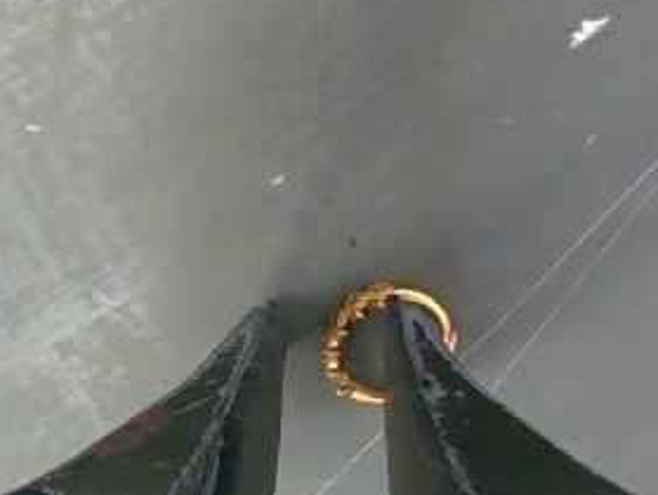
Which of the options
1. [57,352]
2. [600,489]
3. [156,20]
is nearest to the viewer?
[600,489]

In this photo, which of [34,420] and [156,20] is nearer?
[156,20]

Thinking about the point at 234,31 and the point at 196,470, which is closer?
the point at 196,470

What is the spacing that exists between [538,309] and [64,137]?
0.08 metres

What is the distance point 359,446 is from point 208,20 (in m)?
0.08

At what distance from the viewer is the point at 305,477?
16.6cm

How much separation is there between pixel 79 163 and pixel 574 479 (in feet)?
0.29

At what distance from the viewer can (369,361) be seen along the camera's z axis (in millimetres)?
157

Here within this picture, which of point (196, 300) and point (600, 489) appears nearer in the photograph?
point (600, 489)

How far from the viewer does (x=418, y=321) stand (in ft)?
0.45

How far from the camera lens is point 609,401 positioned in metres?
0.16

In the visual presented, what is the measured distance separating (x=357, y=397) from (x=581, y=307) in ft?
0.13

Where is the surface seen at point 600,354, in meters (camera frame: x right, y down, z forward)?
(0.047, 0.018, 0.159)

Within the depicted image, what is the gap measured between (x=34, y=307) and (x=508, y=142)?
0.261ft

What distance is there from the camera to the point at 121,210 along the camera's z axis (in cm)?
14.3

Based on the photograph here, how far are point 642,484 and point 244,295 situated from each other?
0.08 m

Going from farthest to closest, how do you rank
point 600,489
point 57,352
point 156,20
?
point 57,352 → point 156,20 → point 600,489

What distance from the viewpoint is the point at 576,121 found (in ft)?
0.46

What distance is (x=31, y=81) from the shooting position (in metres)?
0.13

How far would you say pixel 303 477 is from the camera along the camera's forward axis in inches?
6.54

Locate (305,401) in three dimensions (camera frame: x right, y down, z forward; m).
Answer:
(-0.004, 0.026, 0.160)

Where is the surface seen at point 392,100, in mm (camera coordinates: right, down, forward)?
(10, -22, 138)

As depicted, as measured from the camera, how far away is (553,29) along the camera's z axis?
0.444ft
